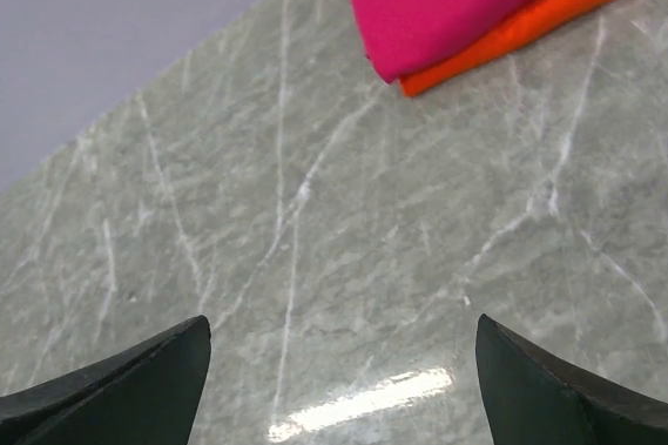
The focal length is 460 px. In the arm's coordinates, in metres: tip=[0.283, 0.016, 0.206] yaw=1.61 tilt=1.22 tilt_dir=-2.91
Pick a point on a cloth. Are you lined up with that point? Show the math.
Cloth: at (552, 9)
Where the gripper would land if it went straight down: (488, 374)
Error right in the picture ~ 0.075 m
Error up in the picture ~ 0.255 m
Picture right, in the arm's axes = (cos(yaw), sin(yaw)) = (cos(1.61), sin(1.61)) = (-0.039, 0.999)
Picture up, in the arm's axes = (-sin(yaw), cos(yaw)) = (-0.999, -0.039)
Move = error right * picture right + error up * picture up = 0.075 * (-0.039, 0.999) + 0.255 * (-0.999, -0.039) = (-0.258, 0.065) m
New position = tip + move = (0.283, 0.016) + (-0.258, 0.065) = (0.025, 0.081) m
Distance to move = sqrt((-0.258)**2 + 0.065**2) = 0.266 m
Lined up (within 0.02 m)? 0.266 >= 0.02, so no
